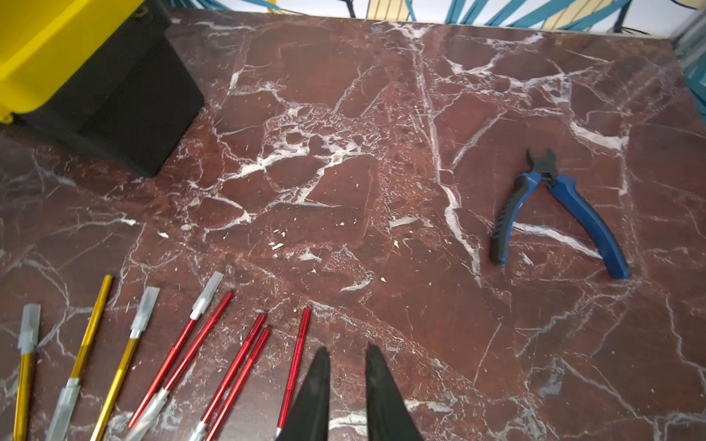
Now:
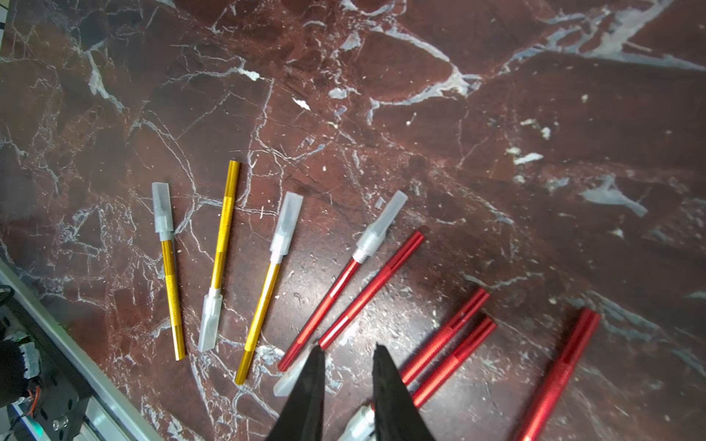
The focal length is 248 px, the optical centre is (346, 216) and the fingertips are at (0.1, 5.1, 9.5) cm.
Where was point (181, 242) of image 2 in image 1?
[44, 352]
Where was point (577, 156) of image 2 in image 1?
[295, 242]
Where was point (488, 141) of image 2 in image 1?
[261, 241]
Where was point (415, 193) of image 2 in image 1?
[228, 272]
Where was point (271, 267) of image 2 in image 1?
[129, 343]
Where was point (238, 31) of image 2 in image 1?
[123, 198]
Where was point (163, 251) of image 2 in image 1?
[21, 364]
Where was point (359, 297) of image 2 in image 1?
[194, 344]
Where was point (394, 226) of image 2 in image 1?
[217, 293]
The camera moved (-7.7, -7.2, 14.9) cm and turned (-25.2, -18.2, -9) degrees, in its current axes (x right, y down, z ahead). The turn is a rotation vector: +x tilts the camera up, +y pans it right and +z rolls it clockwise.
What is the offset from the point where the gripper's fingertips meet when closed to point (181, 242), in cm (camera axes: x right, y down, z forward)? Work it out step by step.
In image 1: (44, 352)
Lens distortion: small, but non-square pixels can throw off triangulation
Estimated depth ~ 21.5 cm
Right of the camera ~ -14.3 cm
Down from the camera ~ 2.0 cm
Offset = (right, down, depth) - fingertips = (-14.3, 2.0, 21.5) - (0.1, 5.1, 9.5) = (-14.4, -3.1, 12.0) cm
Between the fingers? no
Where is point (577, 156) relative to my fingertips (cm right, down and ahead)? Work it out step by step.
In image 1: (295, 242)
Lens distortion: small
Corrected for the turn = (295, 242) rotated by (25.2, 18.2, 9) degrees = (380, 127)
Shift in x = 380 - 577 = -197 px
Pixels from centre = 380 - 346 = 34 px
Depth = (focal length * move right - pixels from centre * move ahead) / shift = (248 * (-7.7) - 34 * 14.9) / (-197) = (-1909.6 - 506.6) / (-197) = -2416.2 / (-197) = 12.3 cm
Right of the camera ~ 11.5 cm
Down from the camera ~ -2.8 cm
Offset = (right, down, depth) - fingertips = (11.5, -2.8, 12.3) - (0.1, 5.1, 9.5) = (11.4, -7.9, 2.8) cm
Between the fingers? no
